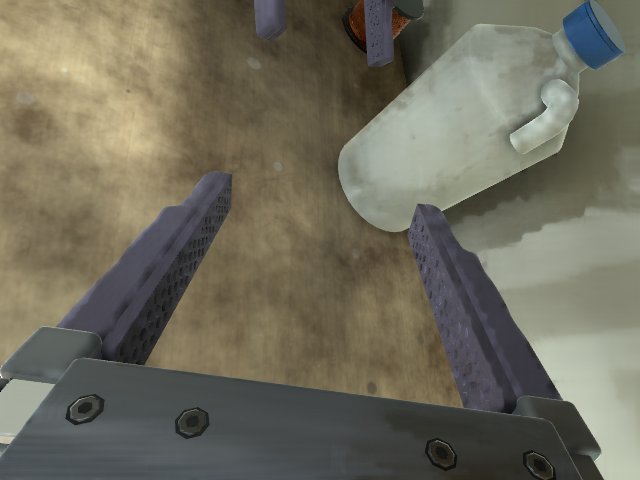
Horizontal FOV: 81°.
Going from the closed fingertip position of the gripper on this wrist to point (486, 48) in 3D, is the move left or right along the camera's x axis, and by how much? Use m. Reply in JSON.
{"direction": "right", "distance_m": 0.114}

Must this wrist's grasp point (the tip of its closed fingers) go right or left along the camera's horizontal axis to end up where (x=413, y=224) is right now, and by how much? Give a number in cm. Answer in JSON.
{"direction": "right", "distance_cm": 4.0}

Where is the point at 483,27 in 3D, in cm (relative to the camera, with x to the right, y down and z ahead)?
(12.1, -15.7, 27.7)

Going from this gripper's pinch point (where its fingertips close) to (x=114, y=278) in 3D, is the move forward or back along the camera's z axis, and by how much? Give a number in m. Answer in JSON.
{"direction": "back", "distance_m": 0.075}

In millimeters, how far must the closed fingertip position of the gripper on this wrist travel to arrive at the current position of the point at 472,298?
80

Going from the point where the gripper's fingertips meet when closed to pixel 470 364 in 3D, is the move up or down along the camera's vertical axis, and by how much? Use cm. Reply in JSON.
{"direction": "down", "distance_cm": 4.7}

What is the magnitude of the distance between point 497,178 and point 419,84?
99mm

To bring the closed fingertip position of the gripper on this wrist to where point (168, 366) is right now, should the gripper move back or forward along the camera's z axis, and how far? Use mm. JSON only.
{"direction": "forward", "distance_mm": 81}

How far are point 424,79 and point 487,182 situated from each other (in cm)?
9.8

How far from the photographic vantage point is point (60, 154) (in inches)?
10.15

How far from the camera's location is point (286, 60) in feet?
1.356

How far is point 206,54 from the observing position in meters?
0.356

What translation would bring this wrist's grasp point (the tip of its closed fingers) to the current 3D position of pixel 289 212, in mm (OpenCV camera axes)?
(-29, -10, 177)

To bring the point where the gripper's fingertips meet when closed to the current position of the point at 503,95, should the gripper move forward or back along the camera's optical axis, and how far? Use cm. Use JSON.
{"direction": "forward", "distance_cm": 8.4}

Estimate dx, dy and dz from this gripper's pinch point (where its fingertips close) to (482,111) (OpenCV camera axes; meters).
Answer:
(0.111, -0.073, 0.091)

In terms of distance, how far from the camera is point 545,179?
347mm

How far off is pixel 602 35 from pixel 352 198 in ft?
0.717

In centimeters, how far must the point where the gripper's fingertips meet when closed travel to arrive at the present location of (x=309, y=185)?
20.5

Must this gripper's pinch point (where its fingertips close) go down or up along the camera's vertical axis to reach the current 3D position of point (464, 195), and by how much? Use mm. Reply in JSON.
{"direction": "up", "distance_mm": 24}

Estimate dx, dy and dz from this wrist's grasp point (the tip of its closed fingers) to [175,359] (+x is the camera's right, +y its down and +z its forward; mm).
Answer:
(-99, 96, 85)
